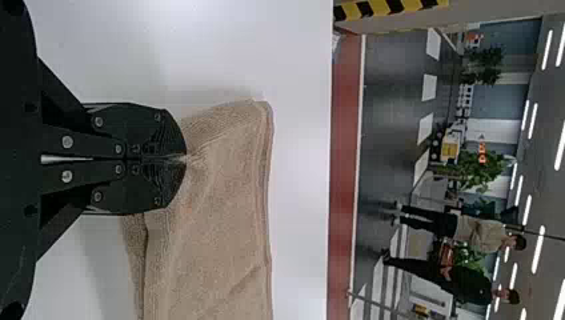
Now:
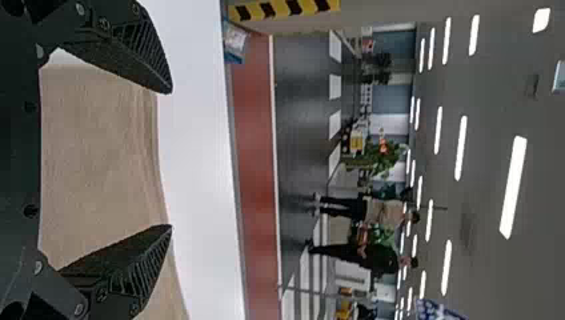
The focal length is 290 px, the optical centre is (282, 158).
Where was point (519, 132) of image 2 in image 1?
out of view
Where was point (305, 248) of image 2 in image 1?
[380, 258]
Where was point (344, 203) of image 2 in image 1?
[428, 215]
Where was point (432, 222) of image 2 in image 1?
[541, 252]
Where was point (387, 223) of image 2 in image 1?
[480, 245]
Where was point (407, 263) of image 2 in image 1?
[502, 296]
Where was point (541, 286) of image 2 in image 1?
out of view
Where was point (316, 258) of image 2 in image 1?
[391, 270]
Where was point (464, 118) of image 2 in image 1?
out of view
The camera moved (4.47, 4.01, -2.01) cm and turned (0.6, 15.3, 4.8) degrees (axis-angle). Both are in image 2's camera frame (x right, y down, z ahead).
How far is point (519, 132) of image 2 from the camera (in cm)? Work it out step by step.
Same point in image 1: out of view, so can't triangulate
Depth by eye: about 349.2 cm
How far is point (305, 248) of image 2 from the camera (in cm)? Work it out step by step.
Same point in image 1: (380, 258)
Lens distortion: small
Without the rotation = (380, 258) rotated by (-0.6, -15.3, -4.8) degrees = (307, 251)
Disparity in y = 251 - 248 = 3 px, too small to triangulate
Depth by eye: about 494.9 cm
